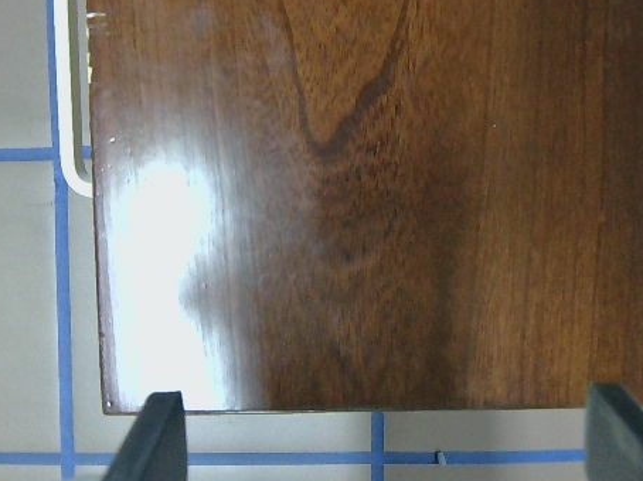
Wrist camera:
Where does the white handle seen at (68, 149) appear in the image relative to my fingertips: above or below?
Above.
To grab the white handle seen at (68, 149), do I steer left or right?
Left.
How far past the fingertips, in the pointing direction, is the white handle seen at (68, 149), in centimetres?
Around 21.8 centimetres.
